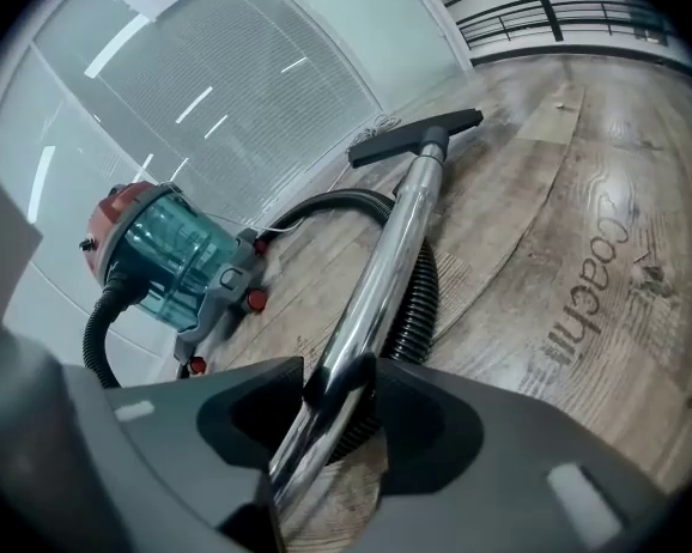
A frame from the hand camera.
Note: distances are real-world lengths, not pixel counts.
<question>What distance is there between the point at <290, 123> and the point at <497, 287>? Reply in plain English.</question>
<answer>The distance separating the point at <290, 123> and the point at <497, 287> is roughly 100.5 cm.</answer>
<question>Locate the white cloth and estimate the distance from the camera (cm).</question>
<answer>I can't spot any white cloth.</answer>
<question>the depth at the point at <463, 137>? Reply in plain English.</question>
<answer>In this image, the depth of the point at <463, 137> is roughly 26.9 cm.</answer>
